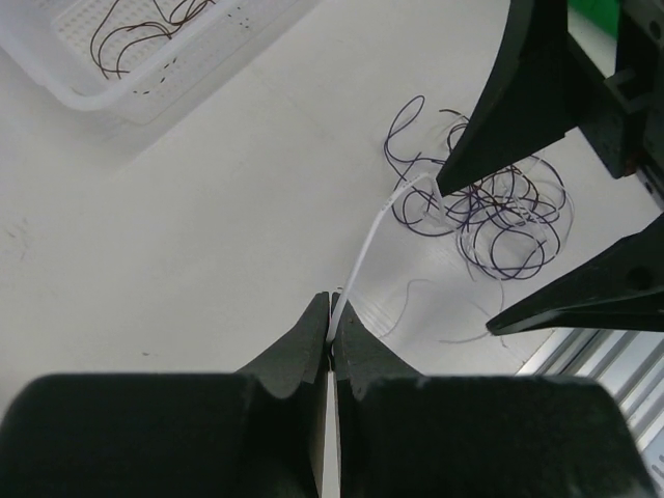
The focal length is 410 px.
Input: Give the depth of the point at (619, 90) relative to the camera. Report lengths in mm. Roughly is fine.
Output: Approximately 161mm
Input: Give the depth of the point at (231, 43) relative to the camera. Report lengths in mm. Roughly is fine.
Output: Approximately 456mm
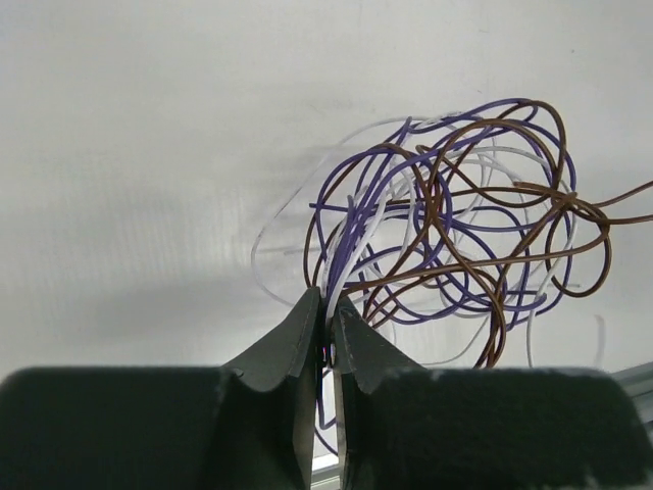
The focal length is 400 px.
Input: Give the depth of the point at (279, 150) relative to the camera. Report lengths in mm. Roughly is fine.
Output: Approximately 232mm
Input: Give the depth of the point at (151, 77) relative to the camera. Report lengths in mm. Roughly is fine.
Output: Approximately 212mm
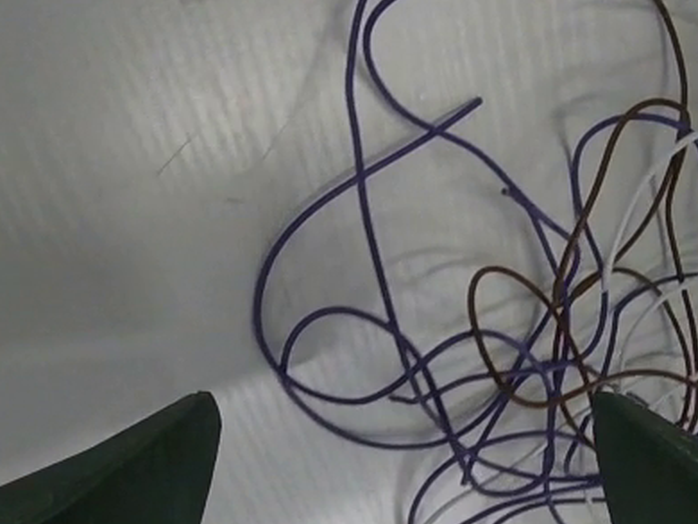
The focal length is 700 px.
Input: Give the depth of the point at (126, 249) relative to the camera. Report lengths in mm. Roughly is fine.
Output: Approximately 161mm
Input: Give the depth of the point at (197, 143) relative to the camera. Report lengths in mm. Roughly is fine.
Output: Approximately 162mm
